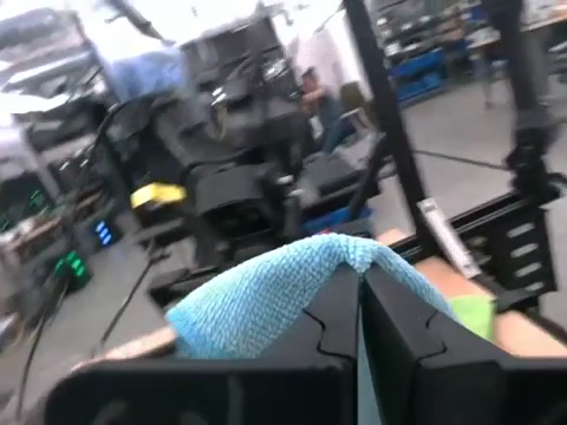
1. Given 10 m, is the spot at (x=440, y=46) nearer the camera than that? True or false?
true
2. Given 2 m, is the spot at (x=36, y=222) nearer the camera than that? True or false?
false
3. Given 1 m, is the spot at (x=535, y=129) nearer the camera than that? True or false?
true
